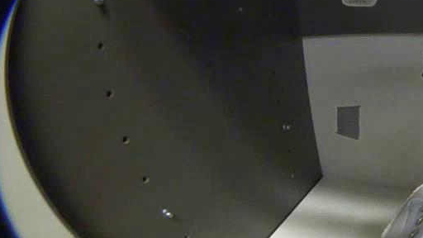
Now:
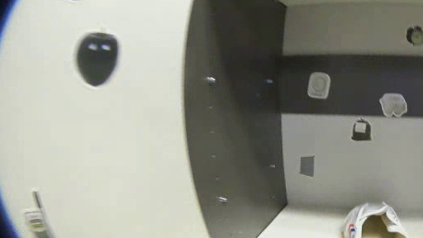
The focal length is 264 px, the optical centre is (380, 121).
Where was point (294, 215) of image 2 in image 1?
[326, 201]
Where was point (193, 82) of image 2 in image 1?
[62, 13]
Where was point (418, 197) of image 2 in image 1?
out of view
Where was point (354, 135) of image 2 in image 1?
out of view
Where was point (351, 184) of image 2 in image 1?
[419, 153]
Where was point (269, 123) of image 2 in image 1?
[277, 56]
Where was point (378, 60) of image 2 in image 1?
out of view
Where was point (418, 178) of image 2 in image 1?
out of view
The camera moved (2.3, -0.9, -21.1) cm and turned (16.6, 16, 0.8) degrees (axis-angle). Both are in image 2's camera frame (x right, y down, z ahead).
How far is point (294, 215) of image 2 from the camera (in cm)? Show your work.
Same point in image 1: (326, 201)
Lens distortion: too large to triangulate
Depth by eye ~ 45.4 cm
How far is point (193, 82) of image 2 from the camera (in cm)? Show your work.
Same point in image 1: (62, 13)
Lens distortion: too large to triangulate
Depth by eye ~ 21.5 cm
